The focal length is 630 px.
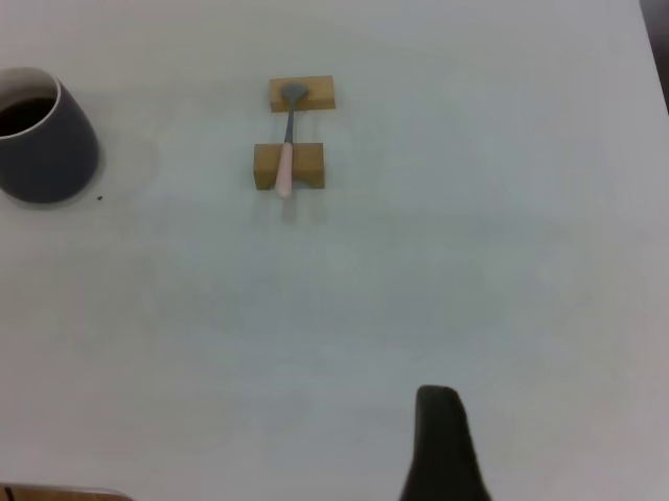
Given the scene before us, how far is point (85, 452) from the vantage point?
0.421 meters

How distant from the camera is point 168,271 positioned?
0.484m

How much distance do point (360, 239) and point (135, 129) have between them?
8.68 inches

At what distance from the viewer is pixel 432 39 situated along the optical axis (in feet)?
1.970

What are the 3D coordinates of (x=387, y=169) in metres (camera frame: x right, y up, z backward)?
(0.048, 0.072, -0.527)

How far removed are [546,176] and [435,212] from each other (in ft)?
0.324

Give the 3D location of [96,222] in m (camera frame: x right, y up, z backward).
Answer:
(-0.184, 0.026, -0.506)

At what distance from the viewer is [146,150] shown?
0.539 meters

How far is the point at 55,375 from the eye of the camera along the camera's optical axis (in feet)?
1.465

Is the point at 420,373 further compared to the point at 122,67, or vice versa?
the point at 122,67

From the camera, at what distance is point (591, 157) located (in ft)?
1.747

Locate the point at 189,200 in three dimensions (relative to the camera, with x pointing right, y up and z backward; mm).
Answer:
(-113, 45, -515)

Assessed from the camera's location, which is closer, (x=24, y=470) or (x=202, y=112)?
(x=24, y=470)

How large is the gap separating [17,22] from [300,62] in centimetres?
27.8

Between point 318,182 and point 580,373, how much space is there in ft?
0.792

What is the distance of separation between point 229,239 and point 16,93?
20.7 cm

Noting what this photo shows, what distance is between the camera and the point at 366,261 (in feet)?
1.593

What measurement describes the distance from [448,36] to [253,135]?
0.213 metres

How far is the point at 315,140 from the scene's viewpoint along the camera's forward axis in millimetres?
543

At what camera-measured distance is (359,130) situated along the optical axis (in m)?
0.548

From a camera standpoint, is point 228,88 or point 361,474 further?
point 228,88
